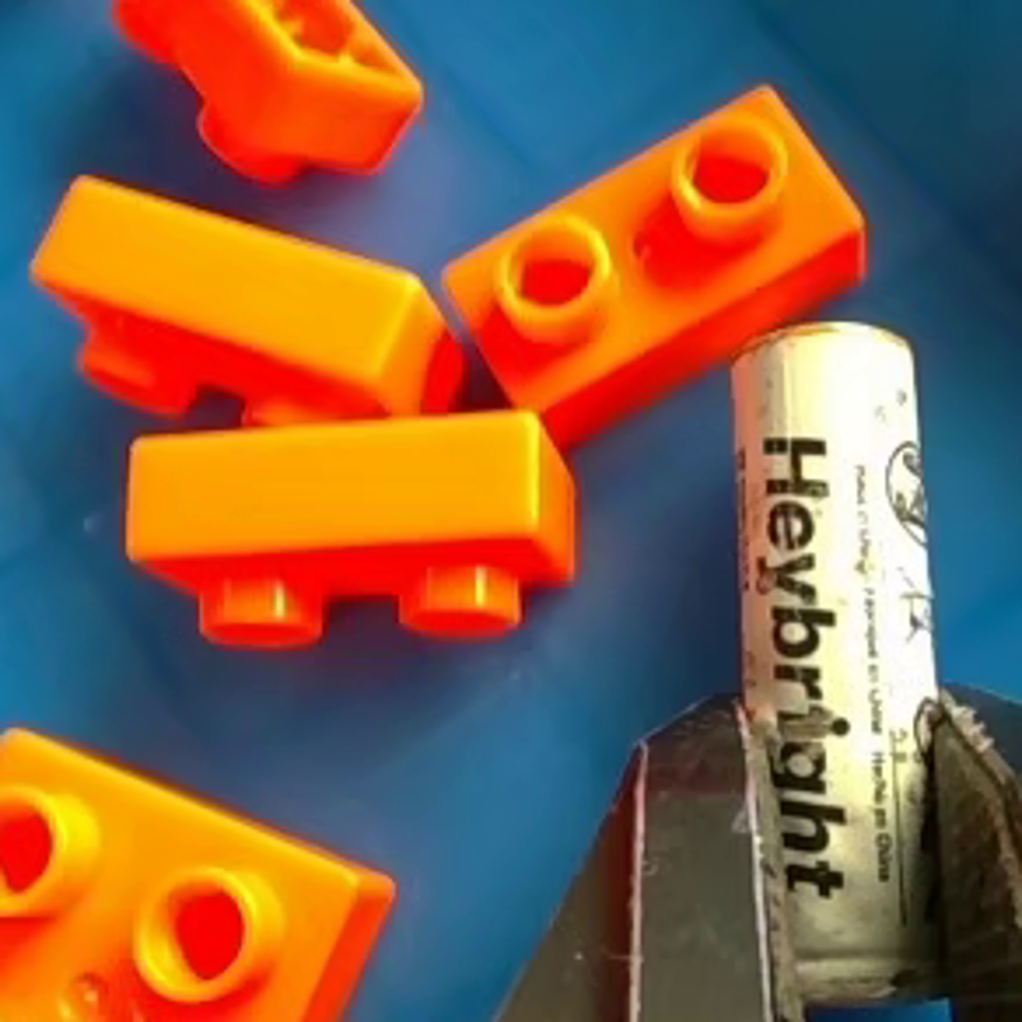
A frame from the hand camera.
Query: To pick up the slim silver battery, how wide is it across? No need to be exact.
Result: 13 mm
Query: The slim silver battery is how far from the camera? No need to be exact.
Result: 91 mm
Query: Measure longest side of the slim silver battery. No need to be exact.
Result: 45 mm
